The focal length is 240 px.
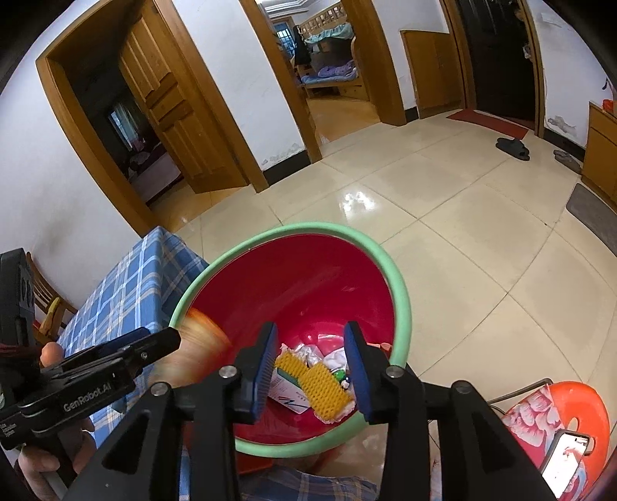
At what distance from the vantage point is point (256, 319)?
34.5cm

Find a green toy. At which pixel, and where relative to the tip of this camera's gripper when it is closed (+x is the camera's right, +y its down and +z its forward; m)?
(341,375), offset (0.049, 0.131, 0.209)

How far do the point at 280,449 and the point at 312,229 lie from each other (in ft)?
0.715

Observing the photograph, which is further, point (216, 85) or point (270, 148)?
point (270, 148)

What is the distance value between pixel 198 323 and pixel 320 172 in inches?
57.64

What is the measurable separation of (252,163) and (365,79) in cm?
140.0

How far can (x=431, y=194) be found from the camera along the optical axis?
3.367 ft

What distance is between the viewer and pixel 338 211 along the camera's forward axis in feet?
3.827

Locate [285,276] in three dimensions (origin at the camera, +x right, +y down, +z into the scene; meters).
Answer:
(-0.033, 0.012, 0.322)

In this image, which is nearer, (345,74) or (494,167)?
(494,167)

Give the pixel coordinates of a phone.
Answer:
(565, 464)

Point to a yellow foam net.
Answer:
(322, 381)

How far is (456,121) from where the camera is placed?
150.2 cm

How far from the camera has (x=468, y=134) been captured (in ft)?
4.304

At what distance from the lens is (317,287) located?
0.341 meters

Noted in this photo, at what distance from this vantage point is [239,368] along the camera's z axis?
8.1 centimetres

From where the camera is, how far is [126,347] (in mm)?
110

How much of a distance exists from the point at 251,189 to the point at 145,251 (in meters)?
1.444

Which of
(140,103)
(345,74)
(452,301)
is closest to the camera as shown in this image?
(452,301)

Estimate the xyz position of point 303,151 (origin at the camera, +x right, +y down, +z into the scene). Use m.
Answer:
(-0.042, -0.829, 1.538)
